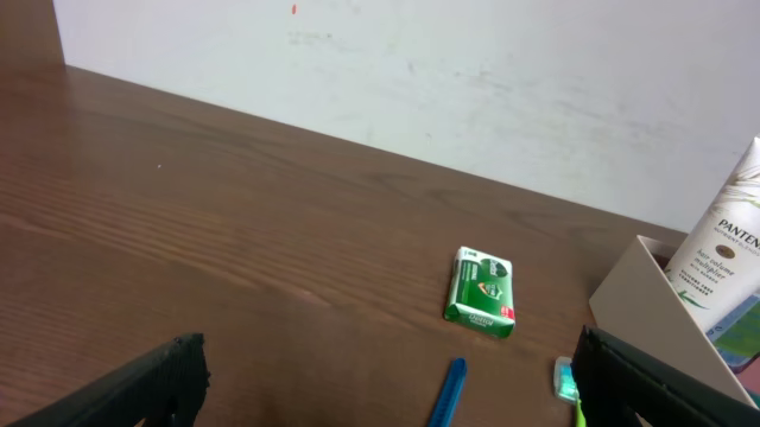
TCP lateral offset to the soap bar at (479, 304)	Right by 8.3 cm.
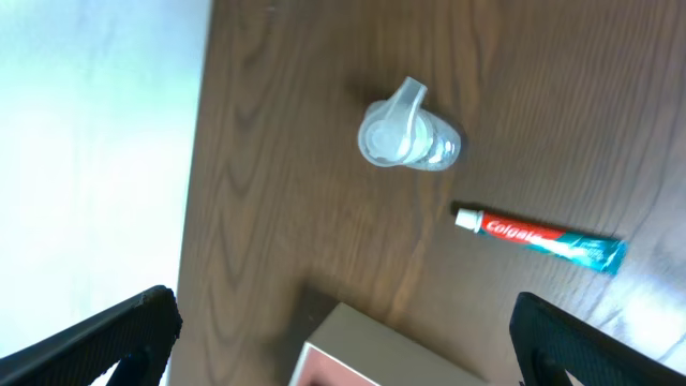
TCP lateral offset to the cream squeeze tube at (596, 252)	Right by 23.0 cm.
